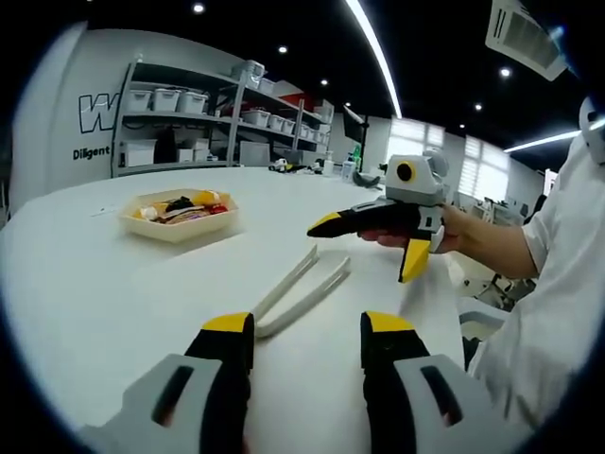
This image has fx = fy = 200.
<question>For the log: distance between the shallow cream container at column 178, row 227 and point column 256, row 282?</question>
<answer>118 mm</answer>
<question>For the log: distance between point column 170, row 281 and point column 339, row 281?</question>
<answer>175 mm</answer>
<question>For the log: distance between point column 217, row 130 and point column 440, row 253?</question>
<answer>3014 mm</answer>
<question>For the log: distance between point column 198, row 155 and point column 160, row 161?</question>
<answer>518 mm</answer>
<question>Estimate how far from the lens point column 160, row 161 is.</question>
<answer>1783 mm</answer>
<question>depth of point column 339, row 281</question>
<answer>209 mm</answer>
